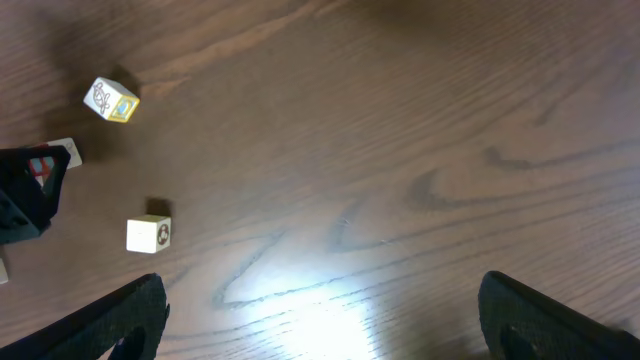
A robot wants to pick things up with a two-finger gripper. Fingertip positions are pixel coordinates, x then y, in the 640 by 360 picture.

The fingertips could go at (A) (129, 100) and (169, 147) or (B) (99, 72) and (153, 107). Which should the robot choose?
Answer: B

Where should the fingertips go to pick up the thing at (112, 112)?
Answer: [[102, 76], [142, 122]]

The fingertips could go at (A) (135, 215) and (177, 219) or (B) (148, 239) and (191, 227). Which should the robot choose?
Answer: A

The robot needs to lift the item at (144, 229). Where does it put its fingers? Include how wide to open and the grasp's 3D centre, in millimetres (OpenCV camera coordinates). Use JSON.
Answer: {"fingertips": [[157, 203], [159, 257]], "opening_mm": 57, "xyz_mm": [-165, 54, 335]}

